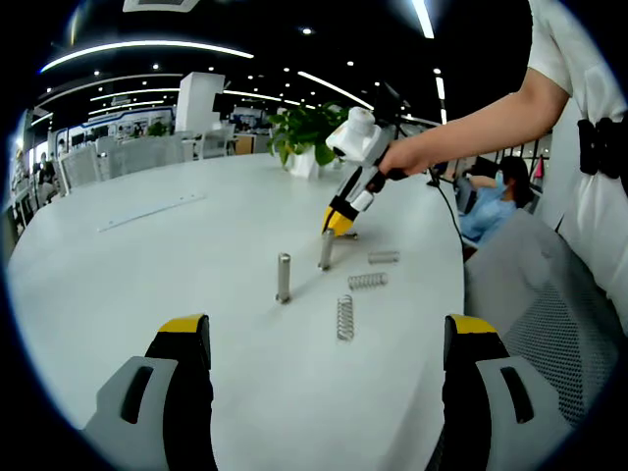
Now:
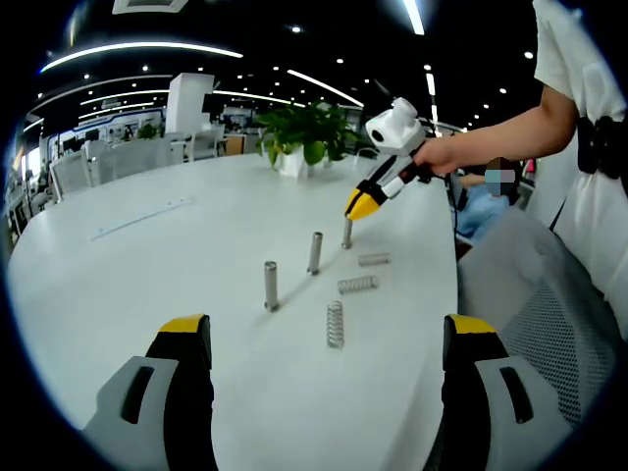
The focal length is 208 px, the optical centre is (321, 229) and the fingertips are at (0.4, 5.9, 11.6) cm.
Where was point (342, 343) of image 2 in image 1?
[351, 336]
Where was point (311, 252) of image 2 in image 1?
[323, 248]
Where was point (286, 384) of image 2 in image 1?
[293, 375]
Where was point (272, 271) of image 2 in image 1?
[285, 263]
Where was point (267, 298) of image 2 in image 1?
[279, 290]
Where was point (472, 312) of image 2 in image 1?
[478, 313]
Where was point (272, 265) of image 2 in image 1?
[286, 257]
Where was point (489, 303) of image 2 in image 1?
[494, 304]
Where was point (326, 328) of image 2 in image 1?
[335, 321]
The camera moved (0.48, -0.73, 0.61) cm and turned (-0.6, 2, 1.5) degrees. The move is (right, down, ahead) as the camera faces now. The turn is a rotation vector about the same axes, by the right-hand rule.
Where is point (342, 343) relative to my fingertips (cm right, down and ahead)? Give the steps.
In image 1: (351, 336)
Lens distortion: too large to triangulate
Estimated depth ≈ 18.0 cm
Right of the camera ≈ 2.0 cm
Down from the camera ≈ 11.1 cm
Offset = (right, down, depth) − fingertips = (2.0, 11.1, 18.0) − (0.4, 5.9, 11.6) = (1.6, 5.2, 6.4) cm
Would the fingertips close on that exact spot? no
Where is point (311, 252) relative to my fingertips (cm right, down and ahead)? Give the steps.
In image 1: (323, 248)
Lens distortion: small
Without the rotation = (323, 248) rotated by (0.6, -2, -1.5) degrees = (316, 246)
Disparity in y = 246 − 252 = -6 px, too small to triangulate
Estimated depth ≈ 25.9 cm
Right of the camera = (x − centre x) × depth ÷ focal length = (311 − 321) × 25.9 ÷ 208 = -1.2 cm
Down from the camera = (y − centre y) × depth ÷ focal length = (252 − 229) × 25.9 ÷ 208 = 2.9 cm
Offset = (right, down, depth) − fingertips = (-1.2, 2.9, 25.9) − (0.4, 5.9, 11.6) = (-1.6, -3.0, 14.3) cm
Would the fingertips close on that exact spot? no
